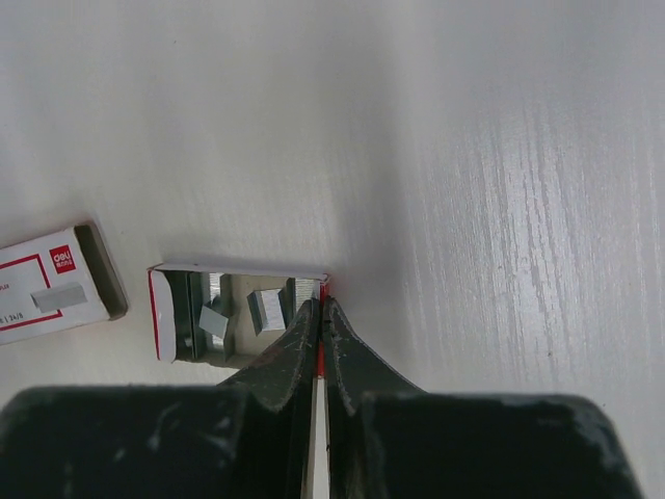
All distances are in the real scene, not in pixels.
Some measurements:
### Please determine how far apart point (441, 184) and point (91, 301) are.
5.5 in.

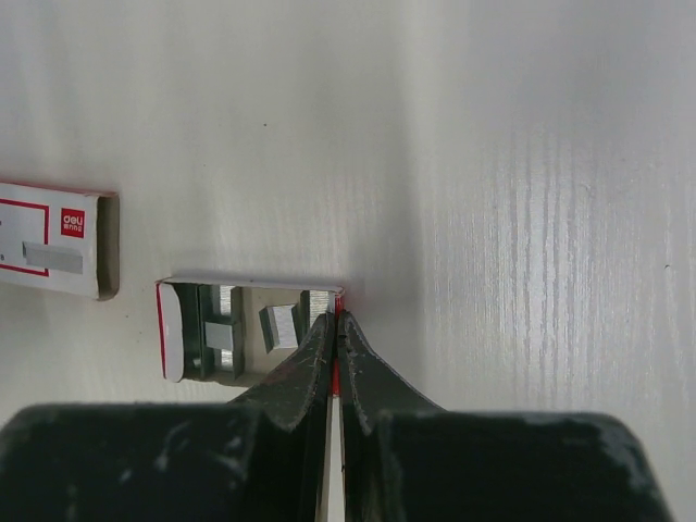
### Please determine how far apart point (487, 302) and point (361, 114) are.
2.9 in.

